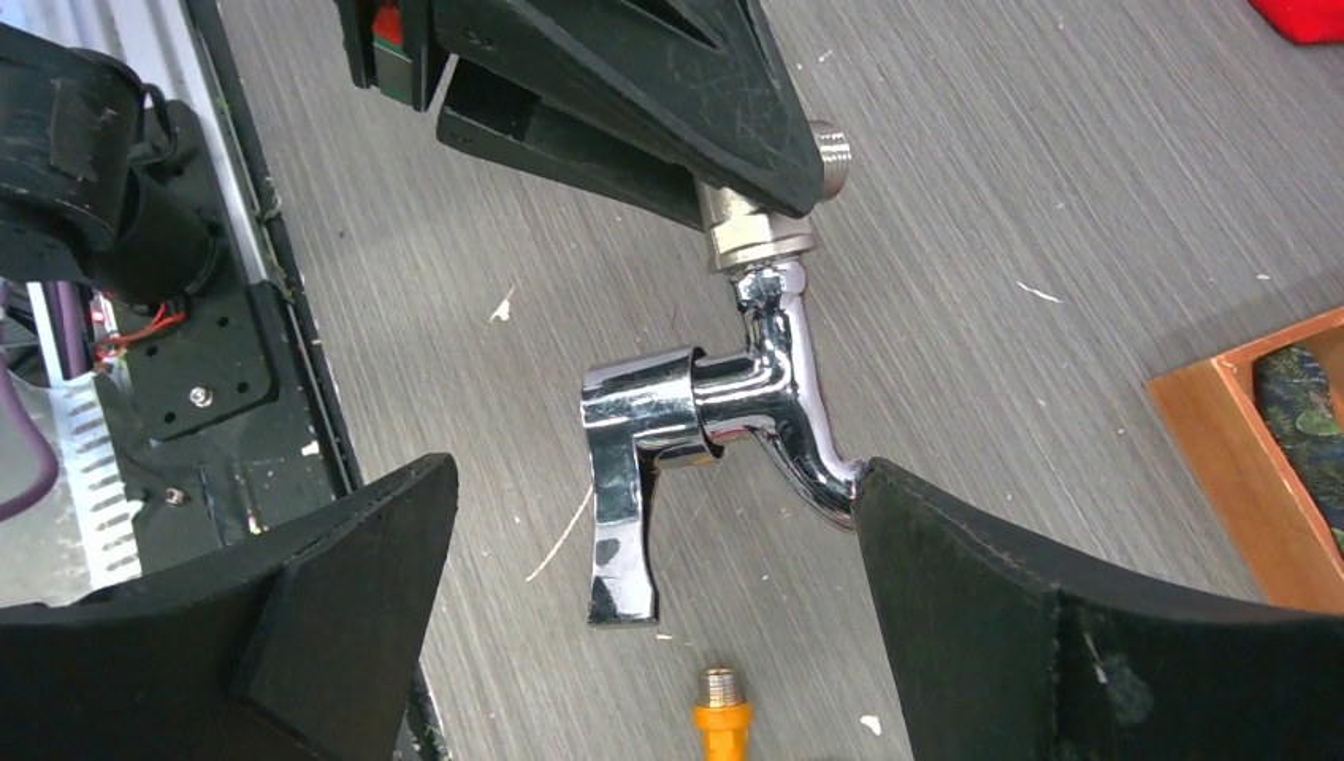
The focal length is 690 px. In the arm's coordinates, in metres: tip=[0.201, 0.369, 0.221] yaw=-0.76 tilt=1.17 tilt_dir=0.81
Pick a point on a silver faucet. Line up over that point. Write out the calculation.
Silver faucet: pixel (674, 403)
Going straight down, the gripper lands at: (650, 476)
Gap right in the picture ≈ 0.005 m
Gap up in the picture ≈ 0.015 m
Picture right, in the arm's axes = (cos(yaw), sin(yaw)) = (cos(-0.76), sin(-0.76)) = (0.725, -0.689)
Picture up, in the arm's axes = (-sin(yaw), cos(yaw)) = (0.689, 0.725)
Move = gap right · picture right + gap up · picture up = 0.005 · (0.725, -0.689) + 0.015 · (0.689, 0.725) = (0.014, 0.007) m
New position = tip + move = (0.201, 0.369) + (0.014, 0.007) = (0.215, 0.376) m
Distance to move = √(0.014² + 0.007²) = 0.016 m
Already lined up (within 0.02 m)? 0.016 < 0.02, so yes
